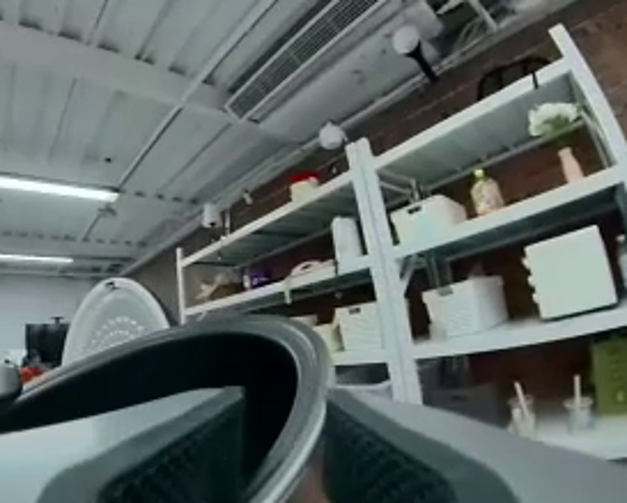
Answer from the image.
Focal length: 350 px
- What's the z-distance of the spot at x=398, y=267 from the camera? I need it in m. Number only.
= 1.47
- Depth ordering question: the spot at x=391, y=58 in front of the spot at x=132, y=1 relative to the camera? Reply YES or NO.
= NO.
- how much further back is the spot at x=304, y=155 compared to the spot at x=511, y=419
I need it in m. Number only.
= 1.35
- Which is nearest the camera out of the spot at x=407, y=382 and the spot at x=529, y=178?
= spot at x=407, y=382
